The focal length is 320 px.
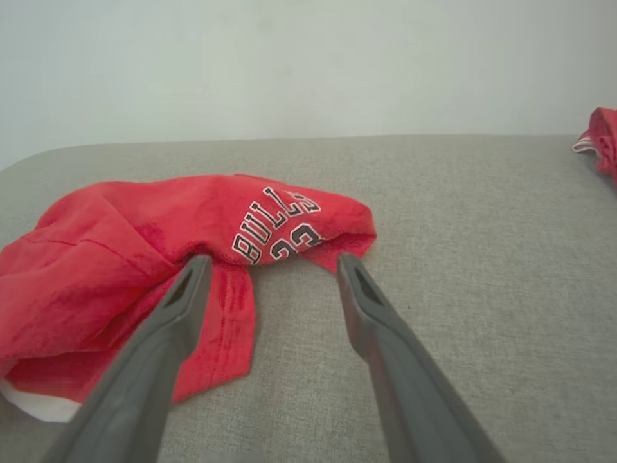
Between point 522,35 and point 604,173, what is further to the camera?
point 522,35

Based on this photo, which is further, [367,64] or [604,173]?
[367,64]

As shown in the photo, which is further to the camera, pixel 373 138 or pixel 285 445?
pixel 373 138

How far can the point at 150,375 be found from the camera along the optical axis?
6.4cm

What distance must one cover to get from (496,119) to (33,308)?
2.015 ft

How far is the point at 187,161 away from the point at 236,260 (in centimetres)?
25.3

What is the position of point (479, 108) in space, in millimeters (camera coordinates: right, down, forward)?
(266, -191, 516)

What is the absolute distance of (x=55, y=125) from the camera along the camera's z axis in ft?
2.292

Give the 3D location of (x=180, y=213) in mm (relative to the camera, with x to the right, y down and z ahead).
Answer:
(-76, -11, 182)

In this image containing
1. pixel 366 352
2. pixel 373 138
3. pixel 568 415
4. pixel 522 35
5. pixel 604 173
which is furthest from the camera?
pixel 522 35

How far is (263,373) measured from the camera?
0.553 feet

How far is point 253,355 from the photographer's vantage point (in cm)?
17.7

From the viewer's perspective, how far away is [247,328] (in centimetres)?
18.0

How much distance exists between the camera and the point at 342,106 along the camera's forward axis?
0.555 metres

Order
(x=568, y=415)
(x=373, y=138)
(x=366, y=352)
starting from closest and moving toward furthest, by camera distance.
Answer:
(x=366, y=352) < (x=568, y=415) < (x=373, y=138)

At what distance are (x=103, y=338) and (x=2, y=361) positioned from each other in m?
0.047

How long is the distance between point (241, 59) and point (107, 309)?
0.503m

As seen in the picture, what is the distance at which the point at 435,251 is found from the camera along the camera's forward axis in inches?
8.88

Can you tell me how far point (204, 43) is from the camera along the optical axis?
536 mm

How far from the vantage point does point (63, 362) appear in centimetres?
17.1

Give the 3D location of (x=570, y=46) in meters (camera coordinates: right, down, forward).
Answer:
(0.355, -0.250, 0.448)

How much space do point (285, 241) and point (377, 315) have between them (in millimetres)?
120

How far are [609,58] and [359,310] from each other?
1.941 ft
